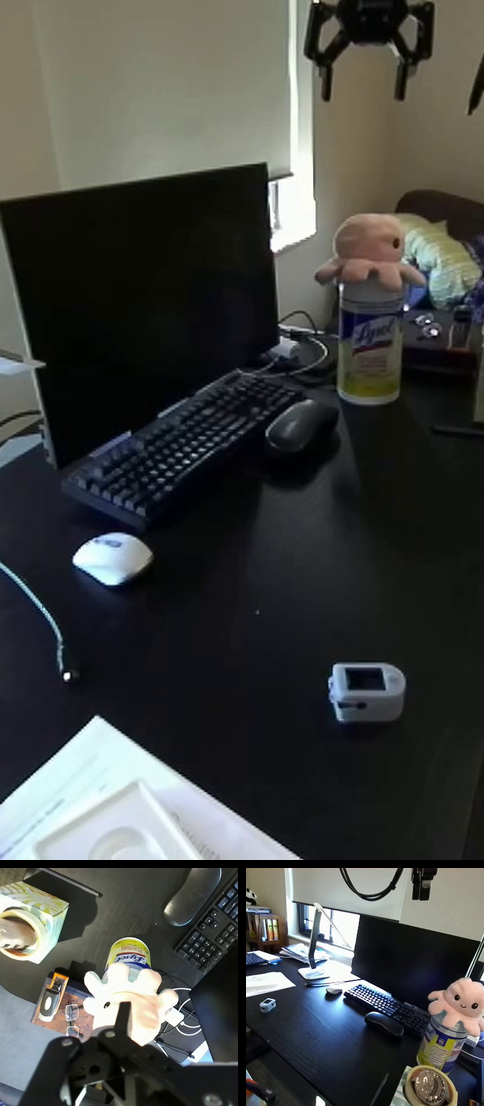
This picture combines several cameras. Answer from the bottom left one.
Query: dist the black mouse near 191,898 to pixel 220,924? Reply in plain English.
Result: Roughly 10.2 centimeters in a straight line.
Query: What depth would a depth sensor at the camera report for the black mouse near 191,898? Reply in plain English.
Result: Roughly 52.3 centimeters from the viewpoint.
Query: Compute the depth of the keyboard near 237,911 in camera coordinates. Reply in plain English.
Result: Somewhere near 53.9 centimeters.
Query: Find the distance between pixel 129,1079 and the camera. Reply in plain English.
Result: It's roughly 9.7 centimeters from the lens.
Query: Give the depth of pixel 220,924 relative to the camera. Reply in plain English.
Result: It's about 56.0 centimeters away.
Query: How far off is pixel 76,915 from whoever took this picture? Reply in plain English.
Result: Approximately 61.0 centimeters.
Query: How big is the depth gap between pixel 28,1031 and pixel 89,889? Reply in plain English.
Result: Something like 60.8 centimeters.
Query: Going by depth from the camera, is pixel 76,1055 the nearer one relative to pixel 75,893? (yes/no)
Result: Yes.
